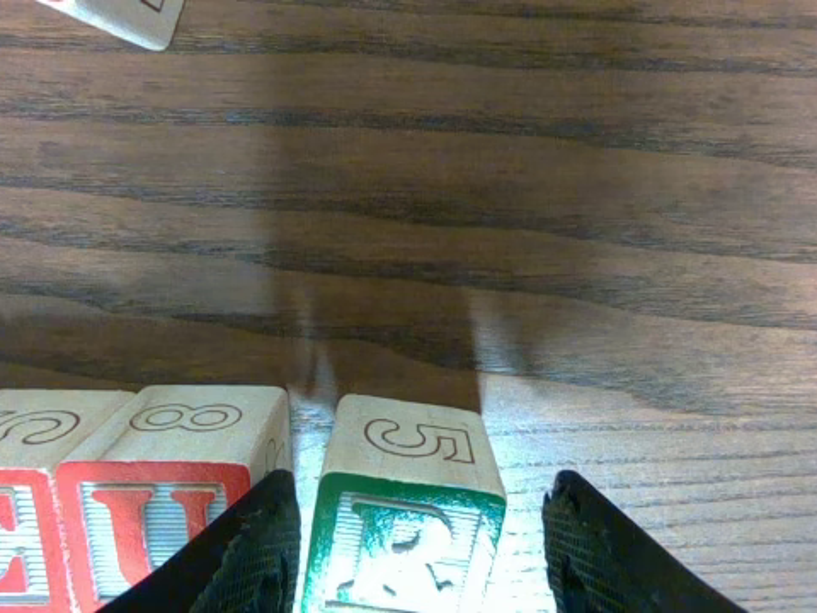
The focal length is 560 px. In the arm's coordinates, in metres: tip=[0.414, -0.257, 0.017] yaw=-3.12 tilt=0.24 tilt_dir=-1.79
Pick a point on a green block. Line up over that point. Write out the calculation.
Green block: at (404, 535)
Going straight down, the gripper lands at: (411, 502)
Error right in the picture ≈ -0.001 m
Error up in the picture ≈ -0.001 m
Picture right, in the arm's axes = (cos(yaw), sin(yaw)) = (cos(-3.12), sin(-3.12)) = (-1.000, -0.022)
Picture up, in the arm's axes = (-sin(yaw), cos(yaw)) = (0.022, -1.000)
Move = error right · picture right + error up · picture up = -0.001 · (-1.000, -0.022) + (-0.001) · (0.022, -1.000) = (0.001, 0.001) m
Target = tip + move = (0.414, -0.257) + (0.001, 0.001) = (0.415, -0.256) m
Distance to move = √(0.001² + 0.001²) = 0.001 m
Lined up before moving (within 0.02 m)? 0.001 < 0.02, so yes
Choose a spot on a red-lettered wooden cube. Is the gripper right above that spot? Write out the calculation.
Red-lettered wooden cube: at (177, 457)
Going straight down, the gripper lands at: (411, 502)
Error right in the picture ≈ -0.037 m
Error up in the picture ≈ 0.012 m
Picture right, in the arm's axes = (cos(yaw), sin(yaw)) = (cos(-3.12), sin(-3.12)) = (-1.000, -0.022)
Picture up, in the arm's axes = (-sin(yaw), cos(yaw)) = (0.022, -1.000)
Move = error right · picture right + error up · picture up = -0.037 · (-1.000, -0.022) + 0.012 · (0.022, -1.000) = (0.037, -0.011) m
Target = tip + move = (0.414, -0.257) + (0.037, -0.011) = (0.451, -0.268) m
Distance to move = √(0.037² + (-0.011)²) = 0.039 m
Lined up (within 0.02 m)? 0.039 ≥ 0.02, so no
